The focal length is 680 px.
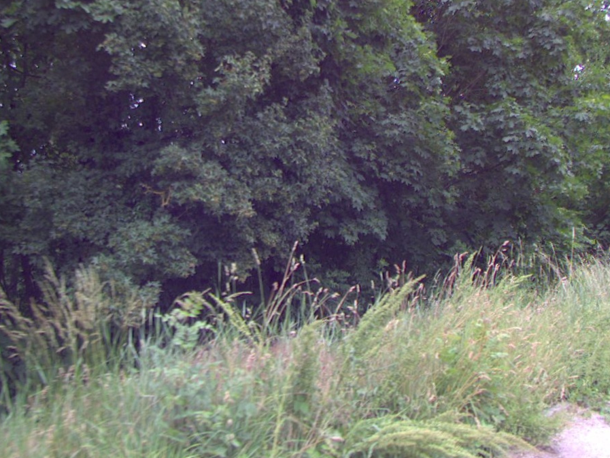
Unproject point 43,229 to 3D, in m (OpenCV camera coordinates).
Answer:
(-2.97, 0.01, 7.37)

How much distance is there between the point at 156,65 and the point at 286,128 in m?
1.69

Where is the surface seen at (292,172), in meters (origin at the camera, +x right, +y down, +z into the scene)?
(-0.17, -0.62, 7.78)

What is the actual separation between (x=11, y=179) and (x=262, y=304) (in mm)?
5427

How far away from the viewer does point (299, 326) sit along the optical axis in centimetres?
1097

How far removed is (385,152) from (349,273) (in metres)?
2.45

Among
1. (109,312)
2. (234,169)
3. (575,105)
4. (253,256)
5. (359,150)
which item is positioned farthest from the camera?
(575,105)

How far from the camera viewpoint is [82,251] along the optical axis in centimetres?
776

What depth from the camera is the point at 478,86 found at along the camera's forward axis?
15.2m

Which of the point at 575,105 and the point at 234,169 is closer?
the point at 234,169

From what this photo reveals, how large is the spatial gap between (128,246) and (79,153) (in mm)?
2136

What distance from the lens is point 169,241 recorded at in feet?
22.6

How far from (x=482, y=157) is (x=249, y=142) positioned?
5938 millimetres

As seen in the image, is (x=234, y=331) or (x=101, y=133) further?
(x=234, y=331)

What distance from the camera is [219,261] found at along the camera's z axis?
346 inches

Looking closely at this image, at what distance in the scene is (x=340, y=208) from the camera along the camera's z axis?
11.0m

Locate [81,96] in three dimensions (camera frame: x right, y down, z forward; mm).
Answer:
(-2489, -1426, 7275)

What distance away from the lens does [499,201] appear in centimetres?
1198

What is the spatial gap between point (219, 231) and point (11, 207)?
241 centimetres

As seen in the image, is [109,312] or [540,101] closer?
[109,312]

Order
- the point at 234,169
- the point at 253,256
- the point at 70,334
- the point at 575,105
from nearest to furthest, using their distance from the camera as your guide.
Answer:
the point at 234,169 → the point at 253,256 → the point at 70,334 → the point at 575,105

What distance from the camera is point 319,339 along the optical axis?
11.0 meters

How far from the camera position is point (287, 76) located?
24.9 ft
